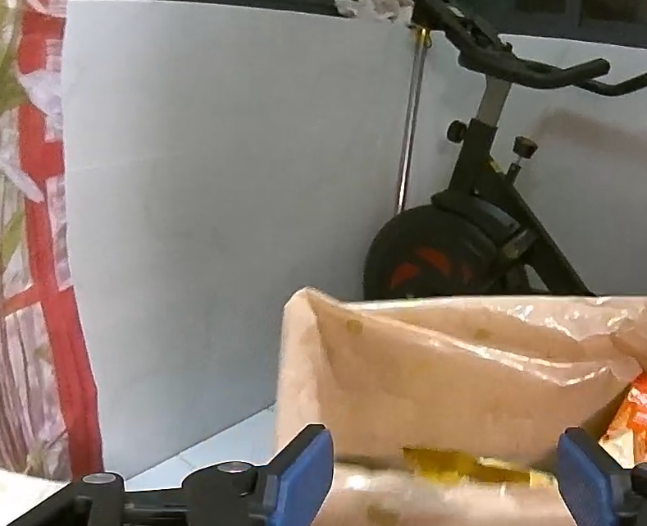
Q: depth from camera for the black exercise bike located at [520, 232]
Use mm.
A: 1302mm.
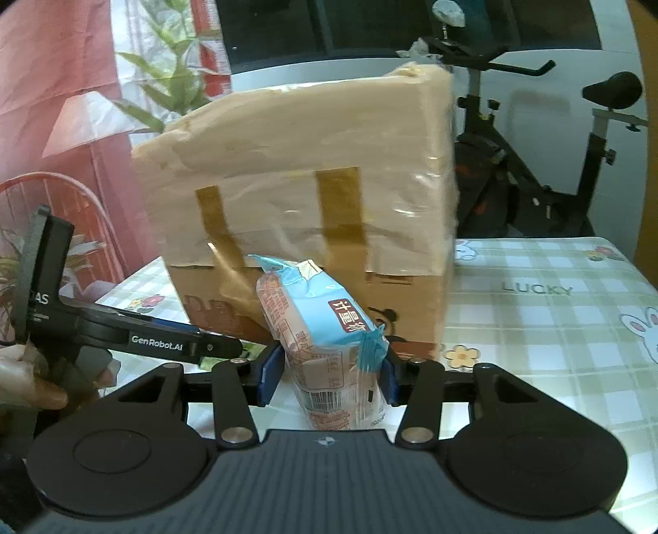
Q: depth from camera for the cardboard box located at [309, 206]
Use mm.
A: 194mm.
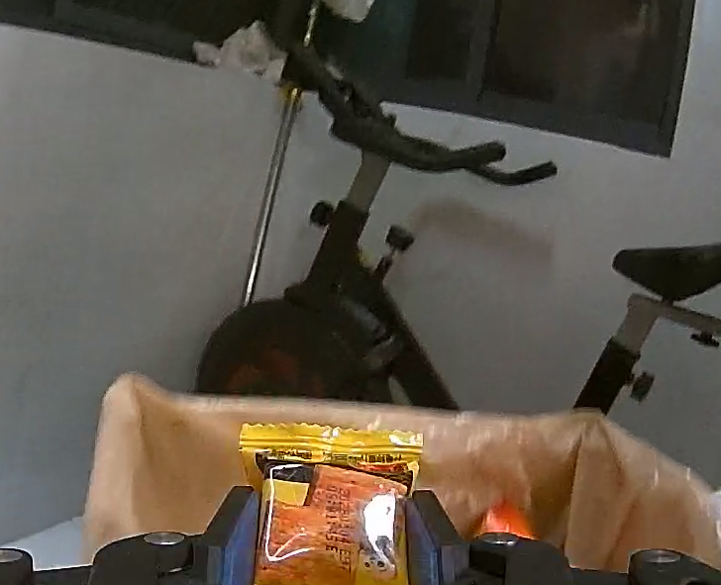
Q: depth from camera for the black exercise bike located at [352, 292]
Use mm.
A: 1437mm.
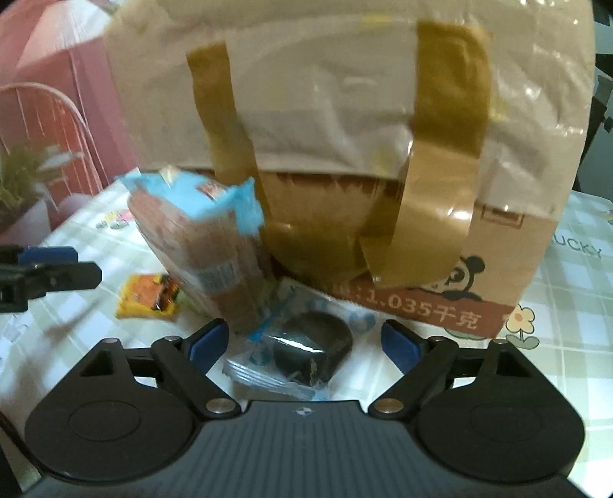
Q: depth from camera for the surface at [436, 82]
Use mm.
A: 81mm.
